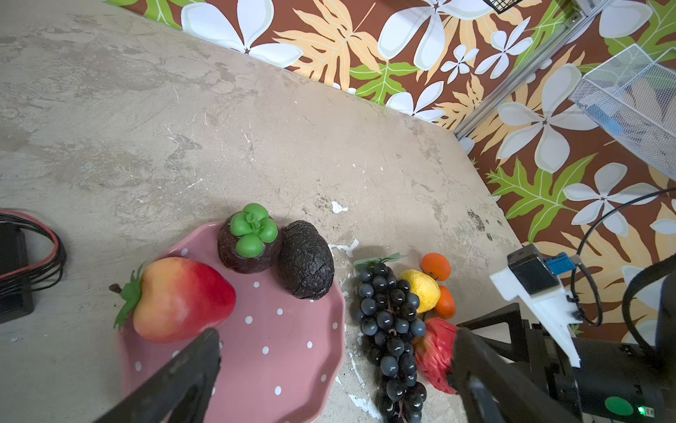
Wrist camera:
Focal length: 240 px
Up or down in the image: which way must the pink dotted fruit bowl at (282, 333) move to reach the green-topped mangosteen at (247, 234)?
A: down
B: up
B: up

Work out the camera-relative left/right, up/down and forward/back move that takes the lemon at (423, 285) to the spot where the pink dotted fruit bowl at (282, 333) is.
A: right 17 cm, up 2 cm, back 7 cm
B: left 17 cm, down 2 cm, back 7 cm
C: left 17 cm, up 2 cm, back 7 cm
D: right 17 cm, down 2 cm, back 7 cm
B: left 17 cm, down 2 cm, back 7 cm

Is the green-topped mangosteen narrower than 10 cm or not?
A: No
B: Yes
B: Yes

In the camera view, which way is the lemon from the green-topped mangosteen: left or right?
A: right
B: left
A: right

